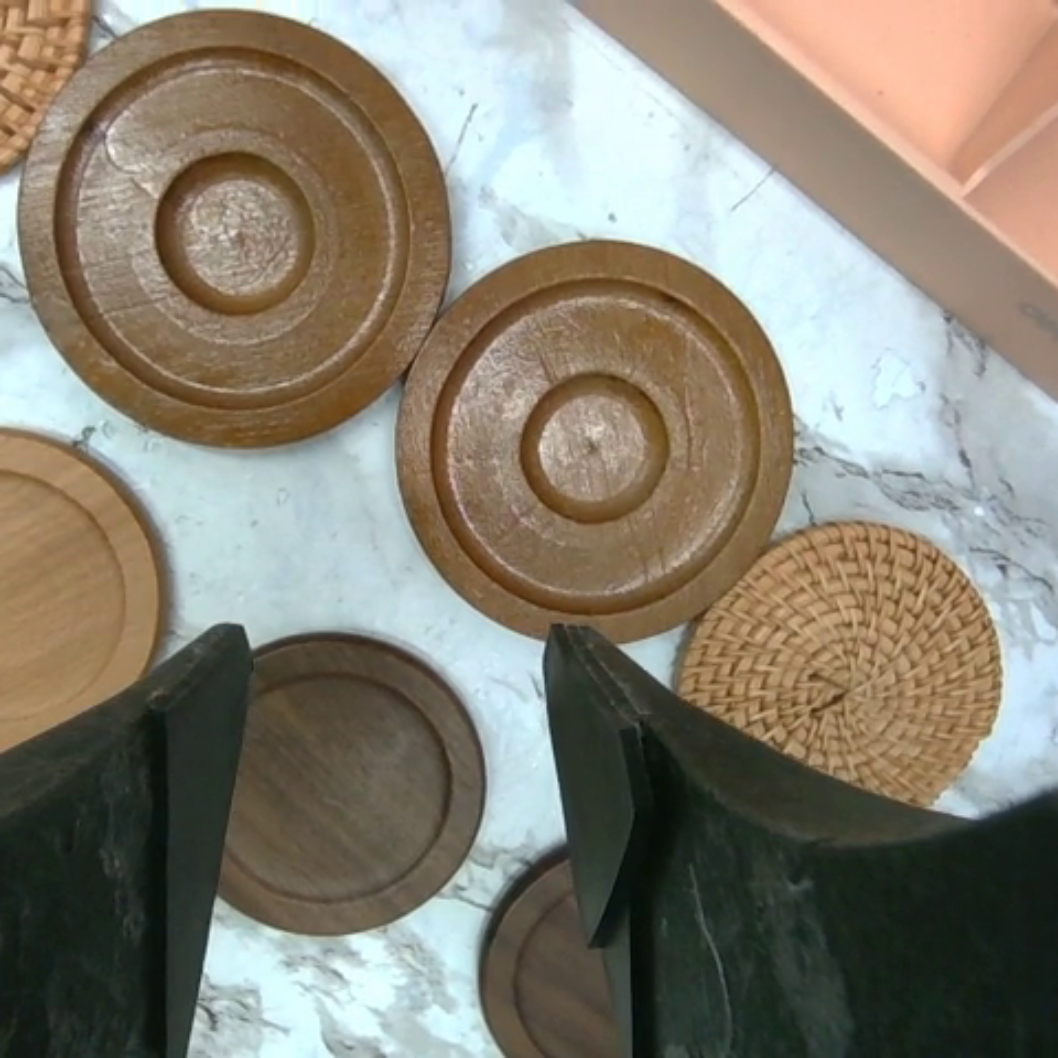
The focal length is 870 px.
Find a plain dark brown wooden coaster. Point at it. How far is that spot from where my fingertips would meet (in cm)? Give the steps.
Where the fingertips would meet: at (396, 639), depth ≈ 14.9 cm
Plain dark brown wooden coaster: at (355, 781), depth ≈ 24.7 cm
Forward = object depth - fingertip depth = 24.7 - 14.9 = 9.8 cm
Right of the fingertips ≈ -1.6 cm
Down from the fingertips ≈ 5.2 cm
Total distance = √(forward² + right² + down²) = √(9.8² + (-1.6)² + 5.2²) = 11.2 cm
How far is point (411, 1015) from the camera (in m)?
0.264
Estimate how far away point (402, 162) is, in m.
0.221
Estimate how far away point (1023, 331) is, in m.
0.231
